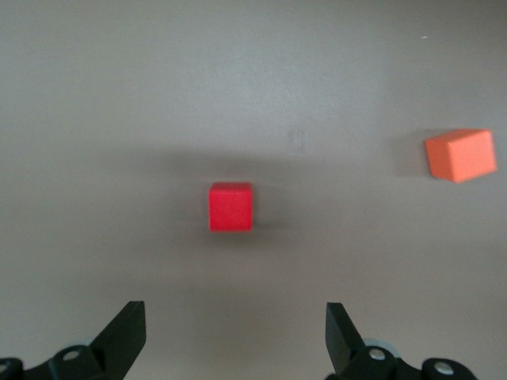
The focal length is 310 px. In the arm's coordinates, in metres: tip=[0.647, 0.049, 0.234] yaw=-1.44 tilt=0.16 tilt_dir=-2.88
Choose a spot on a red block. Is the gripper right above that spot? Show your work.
Red block: at (231, 198)
Spot straight below the gripper: (243, 205)
Offset right in the picture ≈ -0.013 m
Offset up in the picture ≈ 0.009 m
Picture right, in the arm's axes = (cos(yaw), sin(yaw)) = (cos(-1.44), sin(-1.44)) = (0.130, -0.991)
Picture up, in the arm's axes = (-sin(yaw), cos(yaw)) = (0.991, 0.130)
Move = offset right × picture right + offset up × picture up = -0.013 × (0.130, -0.991) + 0.009 × (0.991, 0.130) = (0.007, 0.014) m
Target = tip + move = (0.647, 0.049) + (0.007, 0.014) = (0.654, 0.063) m
Distance to move = √(0.007² + 0.014²) = 0.016 m
Lined up (within 0.02 m)? 0.016 < 0.02, so yes
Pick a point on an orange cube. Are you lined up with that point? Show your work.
Orange cube: at (462, 153)
Spot straight below the gripper: (243, 205)
Offset right in the picture ≈ 0.252 m
Offset up in the picture ≈ 0.055 m
Picture right, in the arm's axes = (cos(yaw), sin(yaw)) = (cos(-1.44), sin(-1.44)) = (0.130, -0.991)
Picture up, in the arm's axes = (-sin(yaw), cos(yaw)) = (0.991, 0.130)
Move = offset right × picture right + offset up × picture up = 0.252 × (0.130, -0.991) + 0.055 × (0.991, 0.130) = (0.087, -0.243) m
Target = tip + move = (0.647, 0.049) + (0.087, -0.243) = (0.734, -0.194) m
Distance to move = √(0.087² + (-0.243)²) = 0.258 m
Lined up (within 0.02 m)? 0.258 ≥ 0.02, so no
